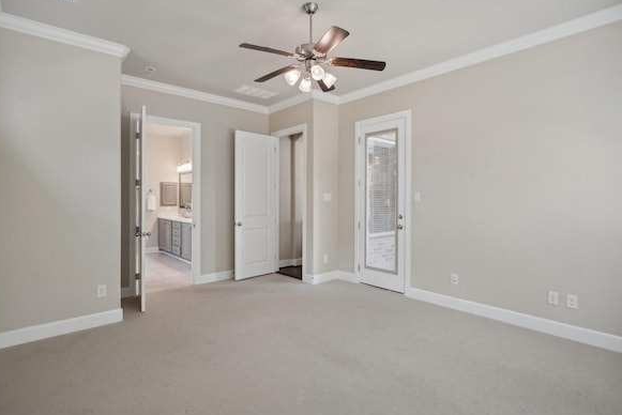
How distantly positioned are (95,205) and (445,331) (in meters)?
3.65

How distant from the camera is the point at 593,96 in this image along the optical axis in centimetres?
293

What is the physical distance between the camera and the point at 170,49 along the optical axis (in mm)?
3527

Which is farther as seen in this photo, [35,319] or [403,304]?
[403,304]

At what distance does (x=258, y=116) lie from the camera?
18.8 feet

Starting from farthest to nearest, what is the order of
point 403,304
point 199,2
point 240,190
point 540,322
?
point 240,190 → point 403,304 → point 540,322 → point 199,2

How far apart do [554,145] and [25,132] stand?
4.80 m

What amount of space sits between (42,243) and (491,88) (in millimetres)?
4664

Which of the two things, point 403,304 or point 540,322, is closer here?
point 540,322

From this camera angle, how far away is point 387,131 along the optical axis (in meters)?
4.60

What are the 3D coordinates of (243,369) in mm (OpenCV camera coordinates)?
(-509, 1223, 2573)

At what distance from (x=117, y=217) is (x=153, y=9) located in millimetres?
2010

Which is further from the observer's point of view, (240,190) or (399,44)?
(240,190)

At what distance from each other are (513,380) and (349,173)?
3351 millimetres

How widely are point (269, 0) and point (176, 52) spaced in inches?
57.7

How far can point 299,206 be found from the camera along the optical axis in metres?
6.44

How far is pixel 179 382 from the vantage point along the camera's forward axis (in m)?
2.40

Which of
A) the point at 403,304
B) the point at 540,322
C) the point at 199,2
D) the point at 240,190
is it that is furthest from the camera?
the point at 240,190

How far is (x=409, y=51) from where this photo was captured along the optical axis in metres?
3.59

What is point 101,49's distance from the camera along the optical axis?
3.37m

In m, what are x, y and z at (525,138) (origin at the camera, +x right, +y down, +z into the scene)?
(2.12, -0.68, 3.34)

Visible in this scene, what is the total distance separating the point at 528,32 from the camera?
317 centimetres

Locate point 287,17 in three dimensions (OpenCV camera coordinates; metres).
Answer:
(-0.20, -1.62, 2.88)
